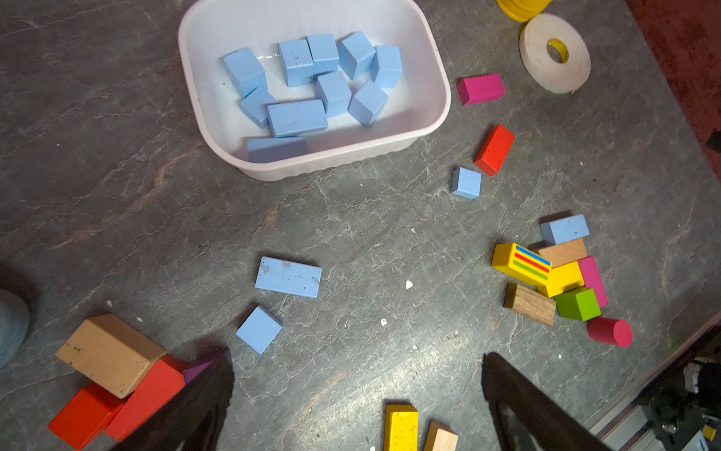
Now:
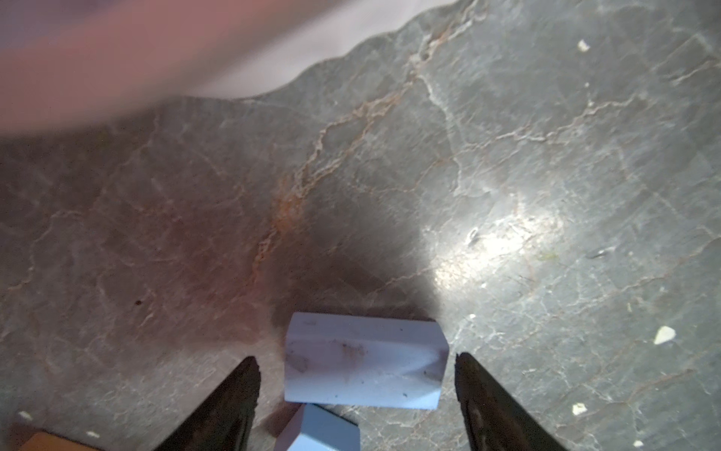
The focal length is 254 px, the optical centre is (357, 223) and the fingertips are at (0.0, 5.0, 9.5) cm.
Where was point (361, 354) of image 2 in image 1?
[289, 266]
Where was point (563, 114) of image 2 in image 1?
[358, 200]
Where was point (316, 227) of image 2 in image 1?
[279, 224]
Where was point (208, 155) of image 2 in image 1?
[248, 196]
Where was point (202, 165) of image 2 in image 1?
[244, 199]
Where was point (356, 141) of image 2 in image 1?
[296, 199]
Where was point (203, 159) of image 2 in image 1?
[245, 197]
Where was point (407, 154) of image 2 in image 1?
[312, 205]
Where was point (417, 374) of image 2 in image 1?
[310, 279]
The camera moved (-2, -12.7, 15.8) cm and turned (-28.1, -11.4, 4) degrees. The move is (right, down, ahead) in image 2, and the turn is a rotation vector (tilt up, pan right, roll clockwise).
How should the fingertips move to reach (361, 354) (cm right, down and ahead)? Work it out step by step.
Same point in image 1: (289, 266)
Lens distortion: small
Without the rotation = (289, 266) rotated by (28.1, 11.4, -4) degrees = (339, 141)
Disparity in y = 141 - 354 = -213 px
Pixels from centre = 141 - 223 = -82 px
Depth = (focal length * move down - pixels from centre * move ahead) / disparity = (254 * (-12.7) - (-82) * 15.8) / (-213) = (-3225.8 - (-1295.6)) / (-213) = -1930.2 / (-213) = 9.1 cm
Right of the camera ~ 0.1 cm
Down from the camera ~ 4.4 cm
From the fingertips = (right, down, depth) - fingertips = (0.1, 4.4, 9.1) - (0.0, 5.0, 9.5) = (0.1, -0.6, -0.4) cm
Between the fingers? yes
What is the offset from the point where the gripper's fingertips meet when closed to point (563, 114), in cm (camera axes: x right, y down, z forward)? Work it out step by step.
Same point in image 1: (358, 200)
Lens distortion: small
Without the rotation = (358, 200) rotated by (28.1, 11.4, -4) degrees = (409, 52)
Disparity in x = 409 - 563 = -154 px
Pixels from centre = 409 - 357 = 52 px
Depth = (focal length * move right - pixels from centre * move ahead) / disparity = (254 * (-2) - 52 * 15.8) / (-154) = (-508 - 821.6) / (-154) = -1329.6 / (-154) = 8.6 cm
Right of the camera ~ 7.0 cm
Down from the camera ~ -3.5 cm
From the fingertips = (right, down, depth) - fingertips = (7.0, -3.5, 8.6) - (0.0, 5.0, 9.5) = (7.0, -8.5, -0.9) cm
Between the fingers? no
